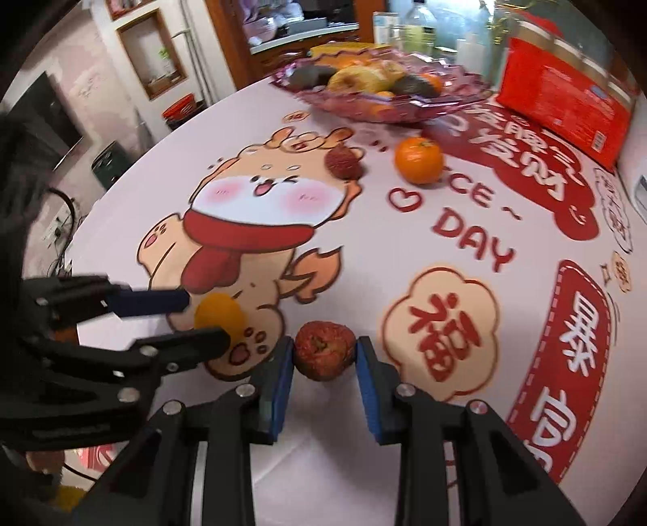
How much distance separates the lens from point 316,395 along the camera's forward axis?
0.437ft

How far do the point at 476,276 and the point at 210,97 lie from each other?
5.385ft

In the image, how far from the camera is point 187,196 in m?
0.241

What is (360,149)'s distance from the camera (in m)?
0.232

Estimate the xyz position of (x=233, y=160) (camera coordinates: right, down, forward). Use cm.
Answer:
(-11.0, -14.3, 25.9)

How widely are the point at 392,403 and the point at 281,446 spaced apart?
8.7cm

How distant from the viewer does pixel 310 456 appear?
0.116 metres

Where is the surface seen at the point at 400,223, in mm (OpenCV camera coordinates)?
(59, -42, 180)

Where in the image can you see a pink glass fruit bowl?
[457, 107]

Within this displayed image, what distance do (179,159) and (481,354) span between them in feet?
1.399

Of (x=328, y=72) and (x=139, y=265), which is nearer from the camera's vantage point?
(x=139, y=265)

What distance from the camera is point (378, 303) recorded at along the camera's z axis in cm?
15.4

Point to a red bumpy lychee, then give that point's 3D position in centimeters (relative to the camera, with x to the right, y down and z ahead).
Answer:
(323, 350), at (0.0, 3.3, 11.0)

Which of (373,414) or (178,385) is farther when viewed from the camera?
(178,385)

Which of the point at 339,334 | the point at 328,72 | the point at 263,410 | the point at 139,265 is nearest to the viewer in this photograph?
the point at 263,410

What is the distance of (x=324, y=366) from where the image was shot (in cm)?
10.8

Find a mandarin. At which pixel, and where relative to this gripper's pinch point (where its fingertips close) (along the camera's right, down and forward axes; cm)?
(418,160), offset (7.5, -13.2, 4.3)

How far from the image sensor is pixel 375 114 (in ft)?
0.638

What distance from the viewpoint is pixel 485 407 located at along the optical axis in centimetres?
6.4

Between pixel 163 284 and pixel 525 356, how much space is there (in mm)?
291
